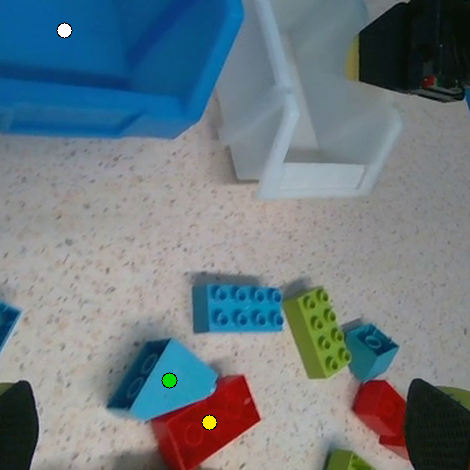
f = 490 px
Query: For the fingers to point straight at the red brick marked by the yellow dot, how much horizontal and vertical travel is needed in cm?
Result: left: 0.7, down: 16.4
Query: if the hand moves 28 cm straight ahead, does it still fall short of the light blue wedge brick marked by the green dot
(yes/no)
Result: no
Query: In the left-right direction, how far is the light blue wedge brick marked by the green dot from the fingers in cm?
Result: left: 2.9
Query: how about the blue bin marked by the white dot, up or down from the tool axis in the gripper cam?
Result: up
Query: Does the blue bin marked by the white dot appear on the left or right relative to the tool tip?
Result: left
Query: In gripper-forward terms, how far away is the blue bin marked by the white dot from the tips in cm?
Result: 27.8
